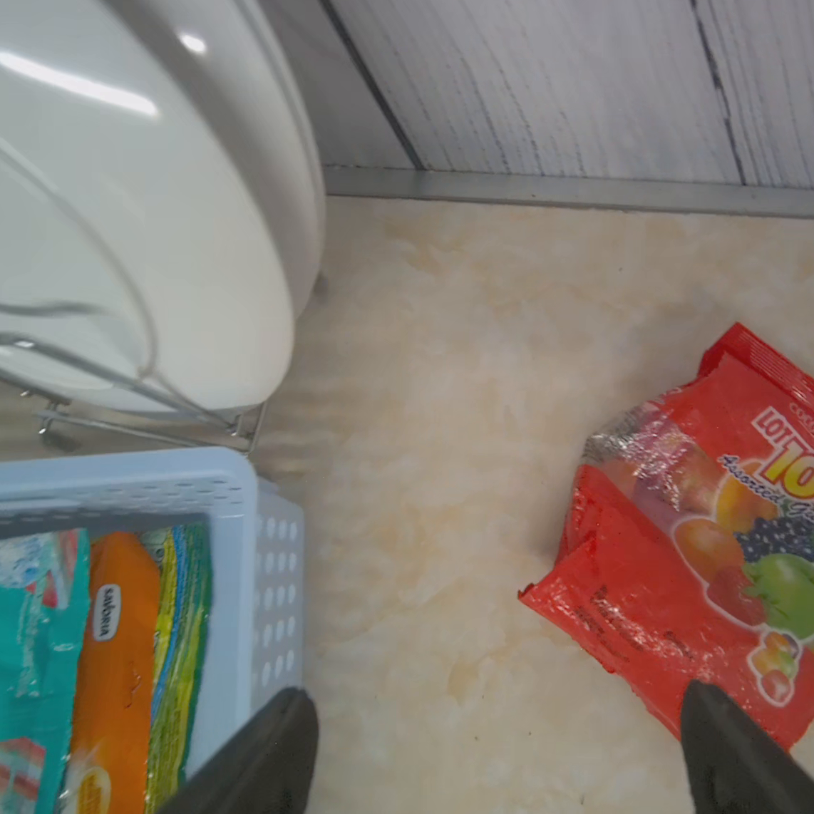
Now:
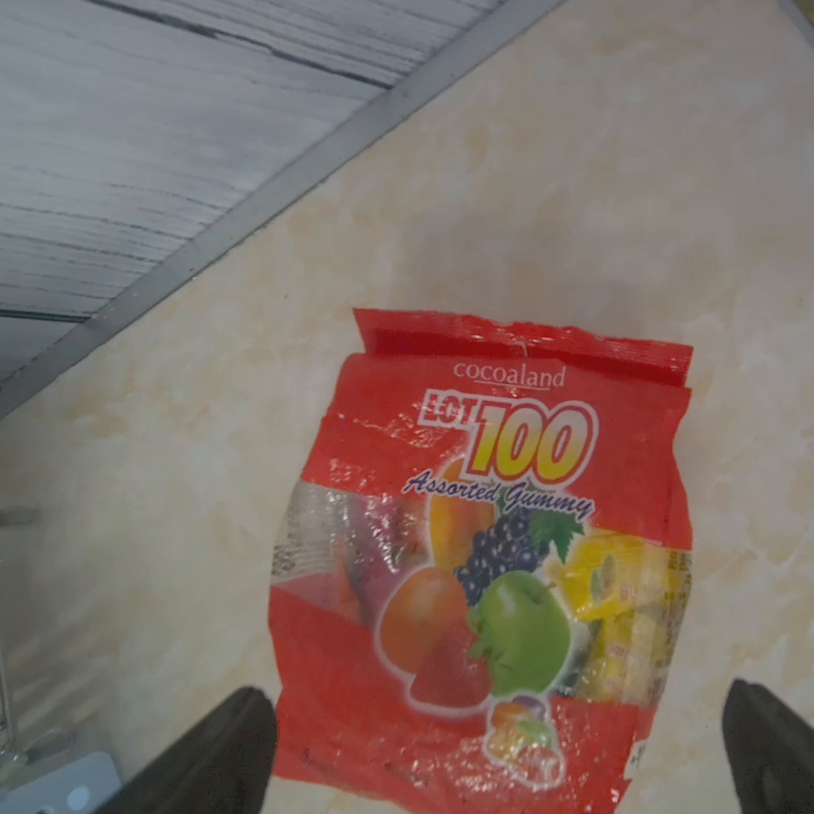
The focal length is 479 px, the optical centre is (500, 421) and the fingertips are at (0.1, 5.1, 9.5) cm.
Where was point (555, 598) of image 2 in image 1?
out of view
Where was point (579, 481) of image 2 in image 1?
out of view
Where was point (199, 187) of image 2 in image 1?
[592, 152]
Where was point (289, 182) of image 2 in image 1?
[644, 191]
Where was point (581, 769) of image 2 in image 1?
[800, 704]
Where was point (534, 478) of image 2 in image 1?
out of view
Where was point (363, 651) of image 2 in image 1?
[666, 546]
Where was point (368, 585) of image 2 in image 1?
[648, 504]
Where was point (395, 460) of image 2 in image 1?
[723, 436]
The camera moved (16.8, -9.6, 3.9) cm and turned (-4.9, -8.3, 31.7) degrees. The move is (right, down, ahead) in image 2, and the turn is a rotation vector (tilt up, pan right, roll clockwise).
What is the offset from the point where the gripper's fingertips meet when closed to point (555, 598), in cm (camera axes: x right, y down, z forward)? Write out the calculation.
In image 1: out of view, so can't triangulate
Depth ≈ 15.7 cm
Right of the camera ≈ 1.8 cm
Down from the camera ≈ 5.4 cm
Offset = (right, down, depth) - fingertips = (1.8, 5.4, 15.7) - (0.1, 5.1, 9.5) = (1.7, 0.3, 6.2) cm
Would closing now pinch that exact spot? no
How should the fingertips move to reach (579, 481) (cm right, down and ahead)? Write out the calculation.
In image 1: out of view, so can't triangulate
Depth ≈ 16.5 cm
Right of the camera ≈ 2.7 cm
Down from the camera ≈ 1.9 cm
Offset = (right, down, depth) - fingertips = (2.7, 1.9, 16.5) - (0.1, 5.1, 9.5) = (2.6, -3.2, 7.0) cm
Would closing now pinch that exact spot? no
